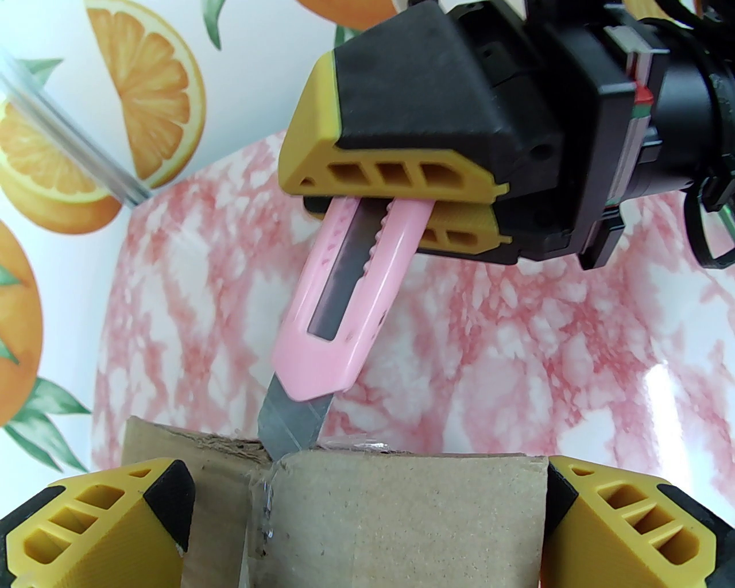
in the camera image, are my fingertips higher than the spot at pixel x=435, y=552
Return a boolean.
True.

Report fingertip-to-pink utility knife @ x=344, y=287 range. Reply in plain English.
Straight-line range from the fingertips to the pink utility knife: 48 millimeters.

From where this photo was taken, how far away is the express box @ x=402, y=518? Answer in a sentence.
The depth at the express box is 67 millimeters.

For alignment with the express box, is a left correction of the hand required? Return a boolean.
false

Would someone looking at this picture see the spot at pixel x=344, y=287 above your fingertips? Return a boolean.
True.

